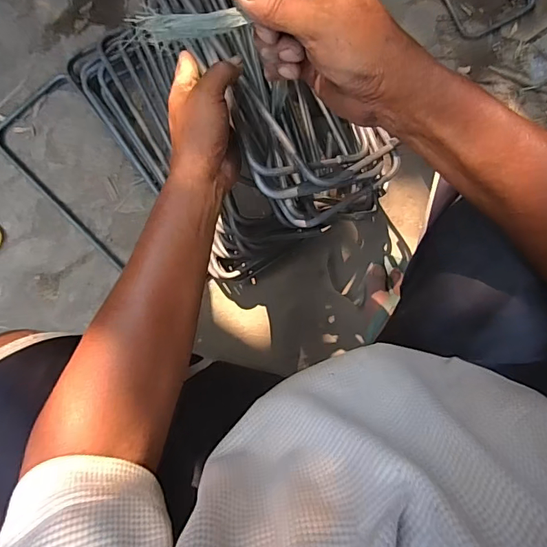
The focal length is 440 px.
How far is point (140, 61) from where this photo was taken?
0.57 m

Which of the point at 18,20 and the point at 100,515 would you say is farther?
the point at 18,20

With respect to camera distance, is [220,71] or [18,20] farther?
[18,20]

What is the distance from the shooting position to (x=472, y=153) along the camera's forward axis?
0.27m

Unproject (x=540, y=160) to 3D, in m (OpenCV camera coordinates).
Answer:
(0.168, -0.071, 0.255)

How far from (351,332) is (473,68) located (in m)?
0.48

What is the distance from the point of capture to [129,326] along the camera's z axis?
33.6 centimetres

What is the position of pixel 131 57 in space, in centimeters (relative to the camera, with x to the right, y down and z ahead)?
(-18.8, -29.1, 57.3)

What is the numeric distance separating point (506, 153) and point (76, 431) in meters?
0.33

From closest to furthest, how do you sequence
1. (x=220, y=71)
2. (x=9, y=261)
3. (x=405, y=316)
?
(x=220, y=71) → (x=405, y=316) → (x=9, y=261)

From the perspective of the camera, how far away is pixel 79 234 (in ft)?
2.17

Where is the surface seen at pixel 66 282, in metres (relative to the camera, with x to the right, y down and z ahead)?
(-0.297, 0.009, 0.665)

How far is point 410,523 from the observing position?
0.22 m

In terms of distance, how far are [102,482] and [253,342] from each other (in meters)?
0.41

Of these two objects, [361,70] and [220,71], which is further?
[220,71]

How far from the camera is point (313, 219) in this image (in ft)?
1.55

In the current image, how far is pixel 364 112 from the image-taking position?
0.28m

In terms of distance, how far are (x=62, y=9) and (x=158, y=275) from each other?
51.1 centimetres

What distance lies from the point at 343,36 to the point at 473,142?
0.348 feet

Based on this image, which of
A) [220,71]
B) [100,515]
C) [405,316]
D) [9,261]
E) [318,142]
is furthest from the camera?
[9,261]

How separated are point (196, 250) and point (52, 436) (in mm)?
162

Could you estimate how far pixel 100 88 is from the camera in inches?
23.51

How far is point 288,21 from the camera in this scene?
0.814 feet
